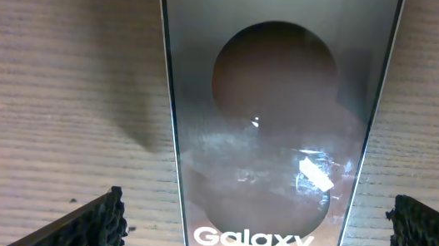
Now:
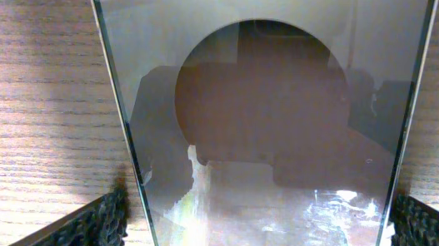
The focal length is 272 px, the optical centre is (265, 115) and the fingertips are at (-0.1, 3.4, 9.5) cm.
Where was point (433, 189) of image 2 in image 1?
[394, 156]
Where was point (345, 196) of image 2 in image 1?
[330, 154]
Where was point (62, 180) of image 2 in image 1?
[105, 114]
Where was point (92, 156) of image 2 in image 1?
[133, 97]
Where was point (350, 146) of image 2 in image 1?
[335, 117]
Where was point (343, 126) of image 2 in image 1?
[332, 102]
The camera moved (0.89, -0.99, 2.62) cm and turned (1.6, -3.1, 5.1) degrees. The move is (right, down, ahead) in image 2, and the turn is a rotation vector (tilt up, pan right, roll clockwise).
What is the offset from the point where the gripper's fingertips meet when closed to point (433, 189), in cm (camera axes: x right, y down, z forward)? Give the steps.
Same point in image 1: (394, 156)
Lens distortion: small
With the camera's turn undone = (394, 156) rotated by (-1.6, 3.1, -5.1) degrees = (417, 152)
Disparity in y = 152 - 189 = -37 px
Pixels from centre = 152 - 115 = 37 px
Depth = (focal length × move down - pixels from centre × move ahead) / disparity = (272 × (-0.99) - 37 × 2.62) / (-37) = (-269.28 - 96.94) / (-37) = -366.22 / (-37) = 9.9 cm
Right of the camera = (x - centre x) × depth / focal length = (433 - 265) × 9.9 / 272 = 6.1 cm
Down from the camera = (y - centre y) × depth / focal length = (189 - 115) × 9.9 / 272 = 2.7 cm
Offset = (right, down, depth) - fingertips = (6.1, 2.7, 9.9) - (-0.1, 3.4, 9.5) = (6.2, -0.7, 0.4) cm
Between the fingers? no
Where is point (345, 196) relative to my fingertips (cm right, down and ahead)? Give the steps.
Same point in image 1: (330, 154)
Lens distortion: small
With the camera's turn undone = (330, 154) rotated by (-1.6, 3.1, -5.1) degrees = (350, 156)
Disparity in y = 156 - 196 = -40 px
Pixels from centre = 156 - 115 = 41 px
Depth = (focal length × move down - pixels from centre × move ahead) / disparity = (272 × (-0.99) - 41 × 2.62) / (-40) = (-269.28 - 107.42) / (-40) = -376.7 / (-40) = 9.4 cm
Right of the camera = (x - centre x) × depth / focal length = (345 - 265) × 9.4 / 272 = 2.8 cm
Down from the camera = (y - centre y) × depth / focal length = (196 - 115) × 9.4 / 272 = 2.8 cm
Offset = (right, down, depth) - fingertips = (2.8, 2.8, 9.4) - (-0.1, 3.4, 9.5) = (2.9, -0.6, -0.1) cm
Between the fingers? maybe
